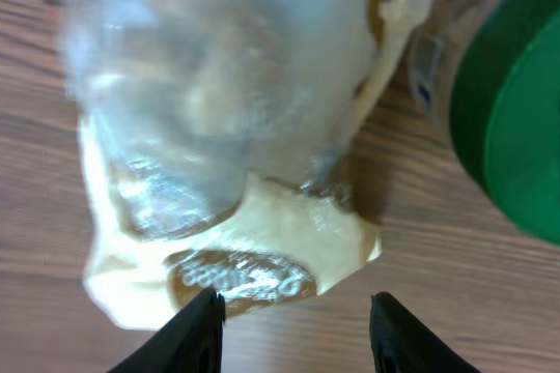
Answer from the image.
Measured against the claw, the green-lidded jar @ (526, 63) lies right.
